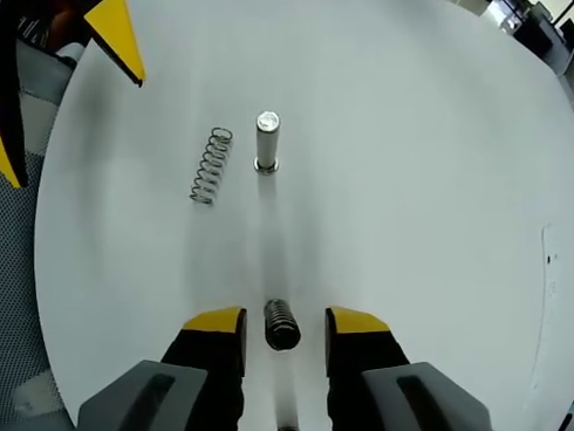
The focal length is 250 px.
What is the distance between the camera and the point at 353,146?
0.181 meters

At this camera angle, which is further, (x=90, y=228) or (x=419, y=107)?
(x=419, y=107)

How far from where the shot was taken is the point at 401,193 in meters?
0.177

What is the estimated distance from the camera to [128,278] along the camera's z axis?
0.146 m

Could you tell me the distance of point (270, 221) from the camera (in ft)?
0.537

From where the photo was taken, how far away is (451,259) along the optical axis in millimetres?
172

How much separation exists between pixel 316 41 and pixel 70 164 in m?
0.261

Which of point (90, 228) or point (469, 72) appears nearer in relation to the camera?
point (90, 228)

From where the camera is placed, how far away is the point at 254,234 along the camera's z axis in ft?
0.529

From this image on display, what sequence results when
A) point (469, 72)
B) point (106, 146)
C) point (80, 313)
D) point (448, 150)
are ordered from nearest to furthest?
point (80, 313), point (106, 146), point (448, 150), point (469, 72)

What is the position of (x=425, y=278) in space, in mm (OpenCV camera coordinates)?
(107, 49, 167)

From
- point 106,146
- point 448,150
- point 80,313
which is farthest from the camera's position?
point 448,150

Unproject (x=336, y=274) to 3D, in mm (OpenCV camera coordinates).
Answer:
(33, 40, 162)

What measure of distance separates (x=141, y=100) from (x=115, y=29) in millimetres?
116

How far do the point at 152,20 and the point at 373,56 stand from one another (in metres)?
0.256

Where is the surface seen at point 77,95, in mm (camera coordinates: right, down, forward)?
(-218, -123, 167)

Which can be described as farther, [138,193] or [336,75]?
[336,75]

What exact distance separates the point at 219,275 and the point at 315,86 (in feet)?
0.547

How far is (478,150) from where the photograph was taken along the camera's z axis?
0.649 feet

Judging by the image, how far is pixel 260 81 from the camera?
7.26 inches

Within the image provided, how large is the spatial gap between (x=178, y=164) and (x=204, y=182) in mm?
25

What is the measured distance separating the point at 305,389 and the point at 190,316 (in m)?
0.095

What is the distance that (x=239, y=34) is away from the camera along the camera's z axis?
0.194 metres
